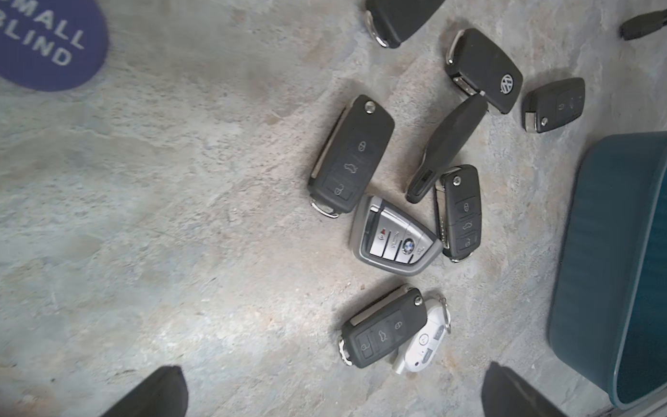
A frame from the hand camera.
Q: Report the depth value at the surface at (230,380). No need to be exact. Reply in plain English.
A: The estimated depth of the surface at (230,380) from the camera is 20 cm.
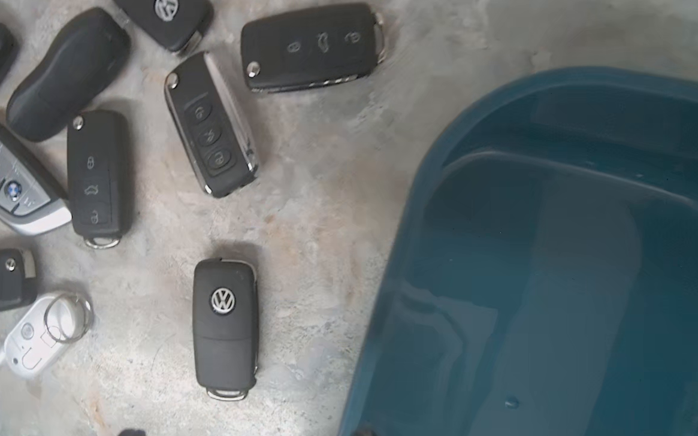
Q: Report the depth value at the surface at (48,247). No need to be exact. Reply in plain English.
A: The estimated depth of the surface at (48,247) from the camera is 21 cm.
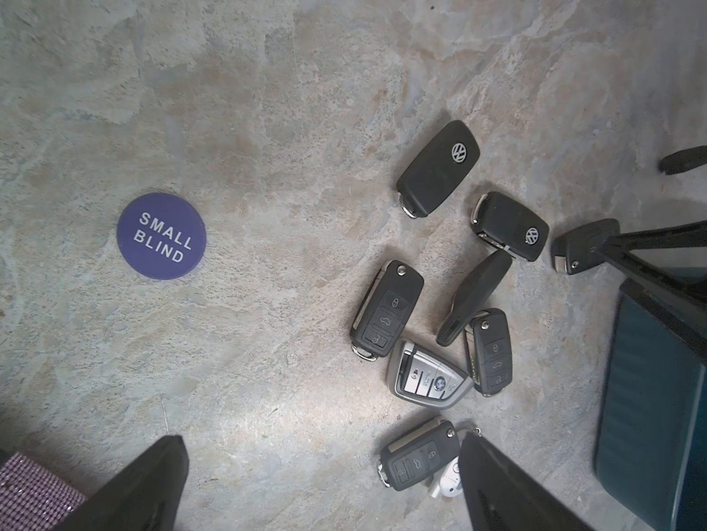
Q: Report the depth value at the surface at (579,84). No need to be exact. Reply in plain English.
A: The estimated depth of the surface at (579,84) from the camera is 27 cm.
